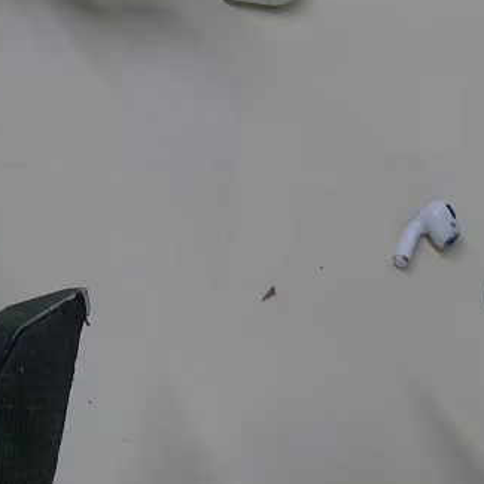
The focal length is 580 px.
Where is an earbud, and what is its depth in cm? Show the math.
Pixel: (435, 221)
Endpoints: (397, 244), (455, 217)
Size in pixels = sqrt((455 - 397)**2 + (244 - 217)**2) = 64 px
True size ~ 2.2 cm
Distance = focal length * true size / size in pixels = 580 * 2.2 / 64 = 19.9 cm
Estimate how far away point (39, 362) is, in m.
0.079
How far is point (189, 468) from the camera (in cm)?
15.0
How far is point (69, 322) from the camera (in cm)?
9.4
